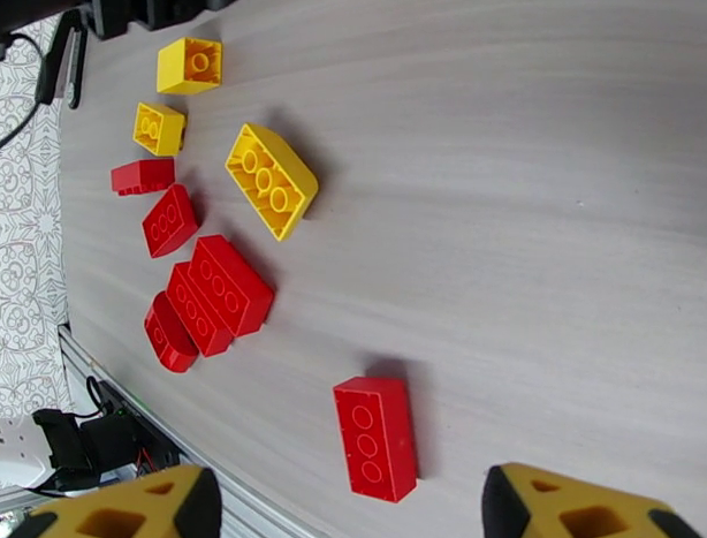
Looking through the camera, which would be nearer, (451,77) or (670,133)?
(670,133)

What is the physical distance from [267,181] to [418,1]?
0.413ft

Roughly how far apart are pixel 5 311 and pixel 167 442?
1.382ft

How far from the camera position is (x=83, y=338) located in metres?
0.598

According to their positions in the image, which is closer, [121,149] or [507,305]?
[507,305]

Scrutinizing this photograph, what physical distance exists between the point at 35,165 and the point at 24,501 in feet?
1.907

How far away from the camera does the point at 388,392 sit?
0.231 meters

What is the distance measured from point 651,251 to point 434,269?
3.94 inches

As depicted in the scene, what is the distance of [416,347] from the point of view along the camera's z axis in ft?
0.776

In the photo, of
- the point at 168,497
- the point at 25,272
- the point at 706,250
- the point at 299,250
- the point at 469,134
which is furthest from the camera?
the point at 25,272

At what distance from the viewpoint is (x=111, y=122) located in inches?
17.49

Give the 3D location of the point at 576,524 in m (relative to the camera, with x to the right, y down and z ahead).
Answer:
(0.040, 0.047, 0.072)

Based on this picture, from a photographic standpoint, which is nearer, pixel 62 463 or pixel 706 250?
pixel 706 250

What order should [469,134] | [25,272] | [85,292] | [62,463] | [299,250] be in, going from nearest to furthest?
[469,134] < [299,250] < [62,463] < [85,292] < [25,272]

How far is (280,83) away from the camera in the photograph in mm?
271

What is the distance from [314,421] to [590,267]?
0.192 meters

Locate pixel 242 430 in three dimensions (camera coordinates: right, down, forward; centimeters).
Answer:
(-8.5, 12.4, 35.2)

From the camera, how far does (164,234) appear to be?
0.344 meters

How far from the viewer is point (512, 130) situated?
188 millimetres

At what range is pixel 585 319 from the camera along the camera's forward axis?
0.180 meters

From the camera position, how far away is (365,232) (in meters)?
0.247

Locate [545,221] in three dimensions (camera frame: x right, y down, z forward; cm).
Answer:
(7.7, -1.9, 18.6)

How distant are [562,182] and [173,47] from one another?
261mm
